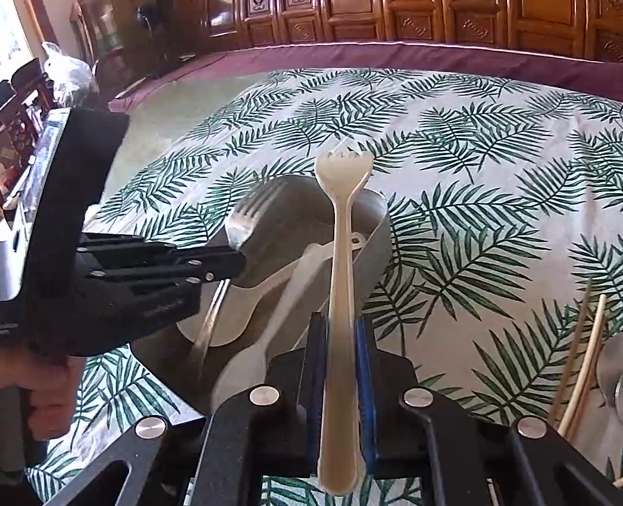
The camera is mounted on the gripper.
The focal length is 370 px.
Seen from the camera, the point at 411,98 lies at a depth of 51.0 cm.
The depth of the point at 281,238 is 34.7 cm.
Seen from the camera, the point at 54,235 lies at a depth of 12.2 cm.
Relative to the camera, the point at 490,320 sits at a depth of 24.2 cm.
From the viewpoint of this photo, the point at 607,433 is 15.7 cm away.
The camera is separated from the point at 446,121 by 44.3 cm.
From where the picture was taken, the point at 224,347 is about 27.4 cm away.
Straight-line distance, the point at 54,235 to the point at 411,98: 51.8 cm.
